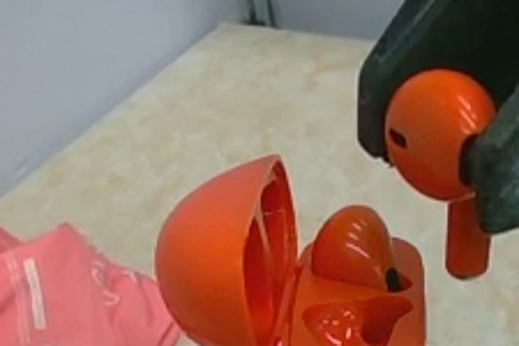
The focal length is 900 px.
Query: will need to grip the earbud located at (354,241), how wide is it
(Unit: centimeters) Return JSON.
Result: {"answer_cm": 1.2}
